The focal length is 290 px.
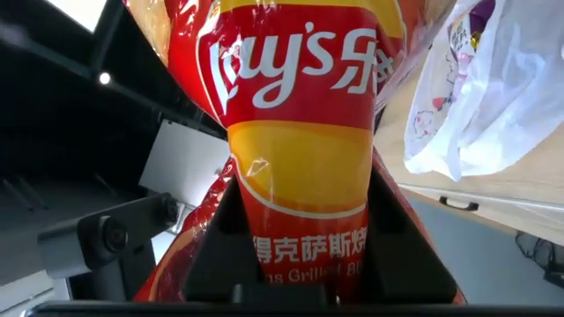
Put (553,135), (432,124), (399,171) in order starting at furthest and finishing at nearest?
(399,171) → (432,124) → (553,135)

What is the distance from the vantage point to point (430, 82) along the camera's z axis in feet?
1.792

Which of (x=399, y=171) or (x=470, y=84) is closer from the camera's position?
(x=470, y=84)

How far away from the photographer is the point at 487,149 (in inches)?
14.01

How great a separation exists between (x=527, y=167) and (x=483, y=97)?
0.109 m

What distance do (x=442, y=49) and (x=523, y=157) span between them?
0.275 metres

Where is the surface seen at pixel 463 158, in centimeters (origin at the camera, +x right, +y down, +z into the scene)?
(24.3, 0.0, 37.8)

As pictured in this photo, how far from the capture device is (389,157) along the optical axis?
1.019 meters

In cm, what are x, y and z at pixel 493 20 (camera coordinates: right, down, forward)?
(24.9, -16.2, 33.2)

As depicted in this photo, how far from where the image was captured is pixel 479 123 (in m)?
0.347

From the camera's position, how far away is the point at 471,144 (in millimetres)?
359

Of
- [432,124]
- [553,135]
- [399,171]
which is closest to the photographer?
[553,135]

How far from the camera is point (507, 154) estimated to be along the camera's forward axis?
35.2cm

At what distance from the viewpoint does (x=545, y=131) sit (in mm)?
328

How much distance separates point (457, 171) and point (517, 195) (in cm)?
8.0

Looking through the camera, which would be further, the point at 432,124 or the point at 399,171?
the point at 399,171

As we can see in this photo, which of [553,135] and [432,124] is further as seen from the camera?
[432,124]

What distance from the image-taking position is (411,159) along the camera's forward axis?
425 mm

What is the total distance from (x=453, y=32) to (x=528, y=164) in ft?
0.724

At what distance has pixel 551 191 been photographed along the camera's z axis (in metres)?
0.311

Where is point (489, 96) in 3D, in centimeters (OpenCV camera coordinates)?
(24.3, -7.3, 33.0)

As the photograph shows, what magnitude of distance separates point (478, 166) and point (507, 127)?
0.065 m

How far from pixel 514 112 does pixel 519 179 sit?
93 mm
